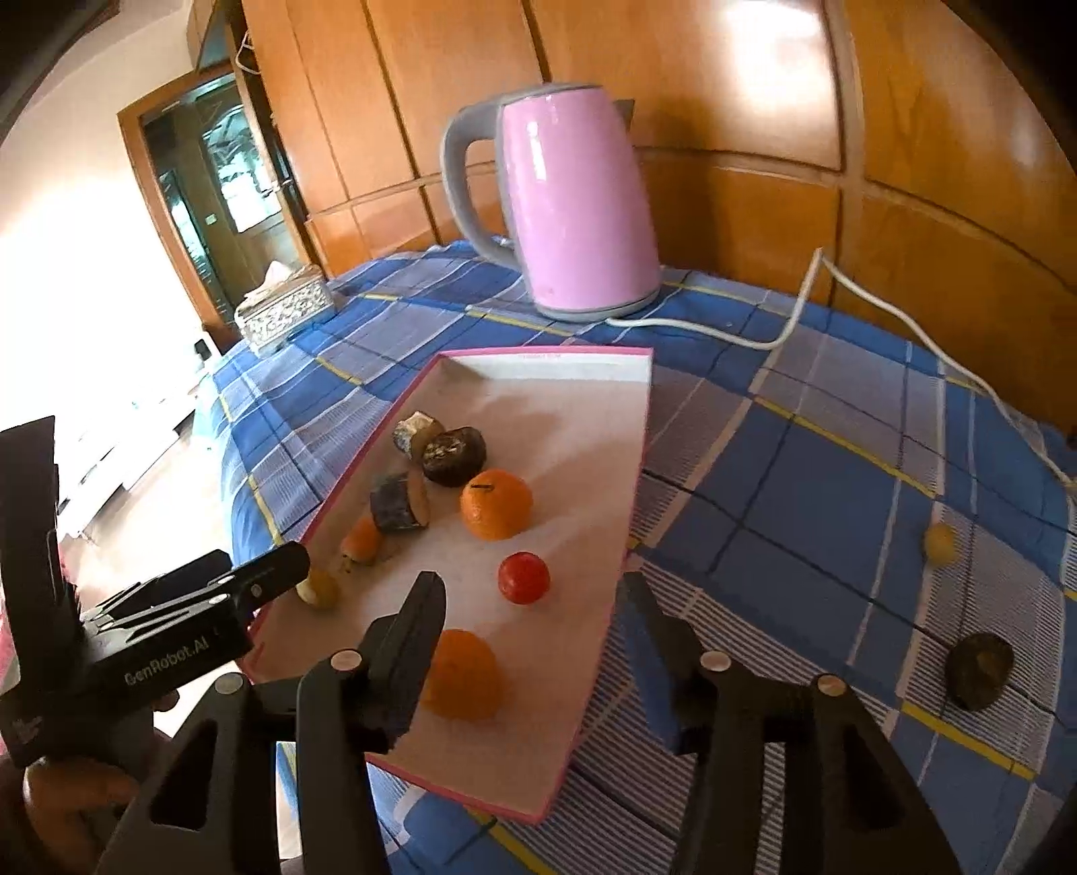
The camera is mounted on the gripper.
Q1. What gripper opening do I need for the fruit @ x=495, y=499? Roughly is fine.
A1. 4 centimeters

Q2. Compute the depth of the checked blue cloth @ x=798, y=469 in camera coordinates. Roughly is fine.
A2. 23 centimeters

